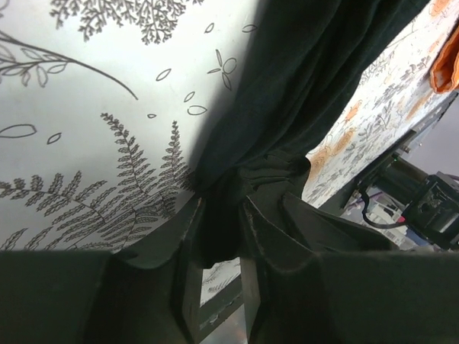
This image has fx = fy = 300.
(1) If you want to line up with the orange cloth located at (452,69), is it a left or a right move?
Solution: The orange cloth? right.
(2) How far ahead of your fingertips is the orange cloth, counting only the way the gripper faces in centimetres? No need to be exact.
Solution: Approx. 22 centimetres.
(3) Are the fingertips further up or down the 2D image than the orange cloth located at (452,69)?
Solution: The fingertips are further down in the 2D image.
